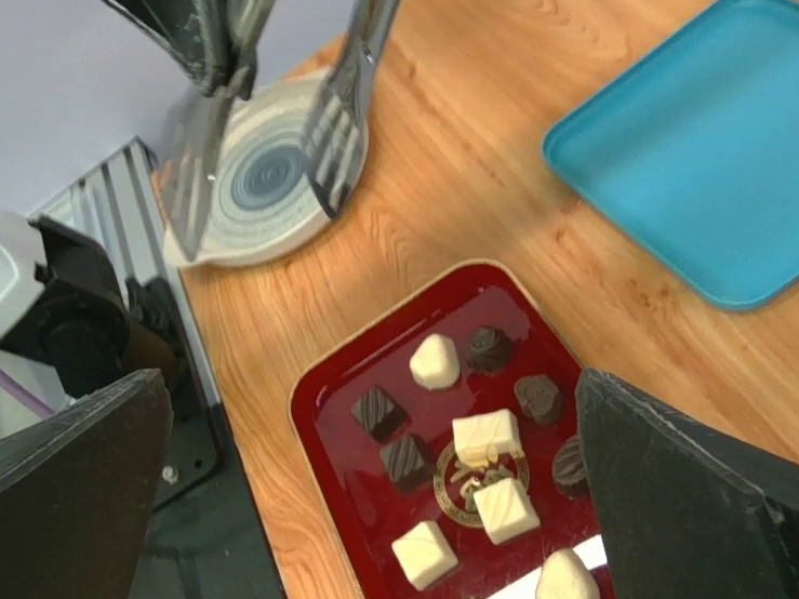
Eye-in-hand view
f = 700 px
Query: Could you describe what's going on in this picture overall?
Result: A red tray holding dark and white chocolates sits on a wood-grain table, with an empty blue tray and a round dish with a swirl pattern nearby. Dark gripper fingers reach in from the lower edges, and another gripper with slotted, see-through fingers hangs over the dish. Some robot hardware is visible on the left.
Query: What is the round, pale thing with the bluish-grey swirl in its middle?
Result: A plate or shallow bowl
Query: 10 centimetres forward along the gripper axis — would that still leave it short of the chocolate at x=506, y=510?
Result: No.
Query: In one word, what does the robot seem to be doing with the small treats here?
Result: Sorting
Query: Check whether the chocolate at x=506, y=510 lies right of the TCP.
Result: Yes.
